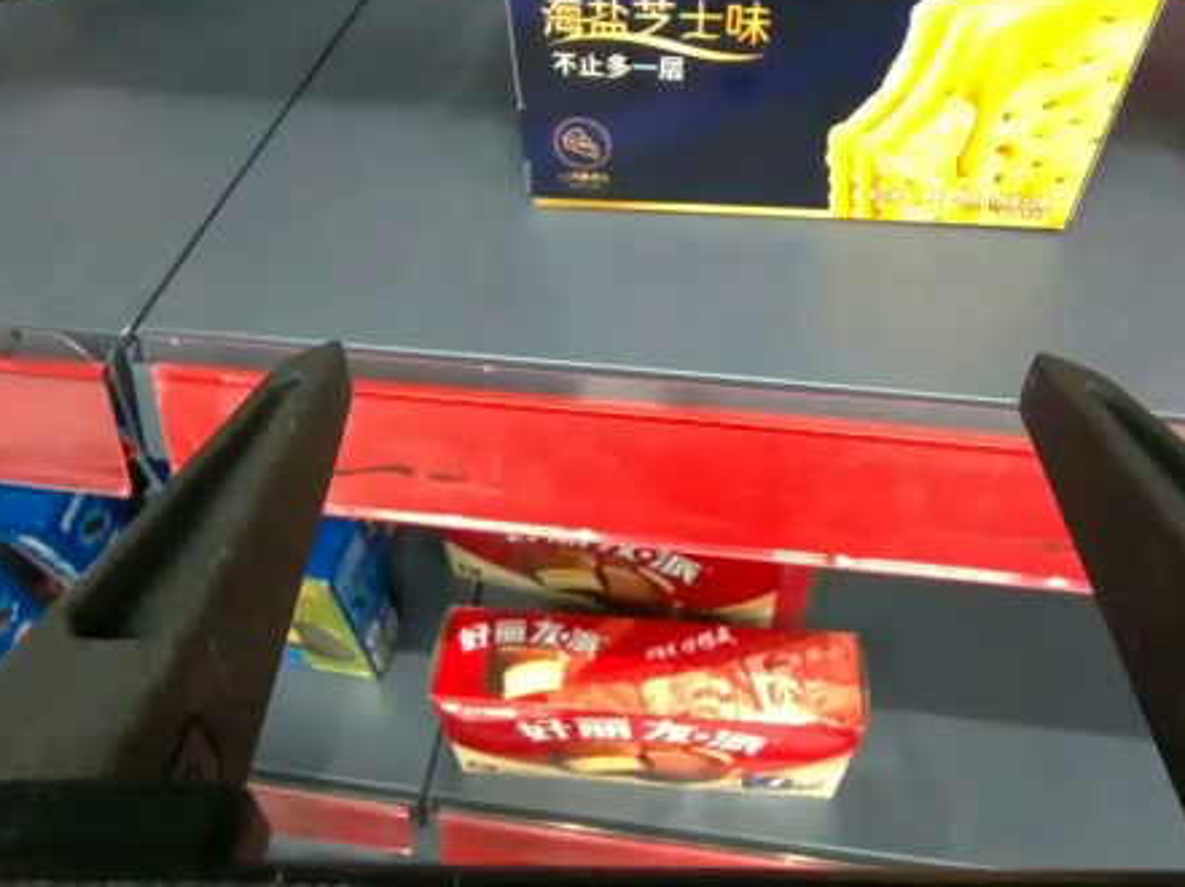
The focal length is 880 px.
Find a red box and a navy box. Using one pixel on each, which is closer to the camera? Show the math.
Red box: pixel (648, 700), depth ≈ 49.7 cm
Navy box: pixel (834, 55), depth ≈ 22.7 cm
Comparison: 22.7 < 49.7
Closer to the camera: navy box
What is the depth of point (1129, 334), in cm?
23.3
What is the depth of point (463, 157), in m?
0.287
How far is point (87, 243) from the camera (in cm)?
26.4
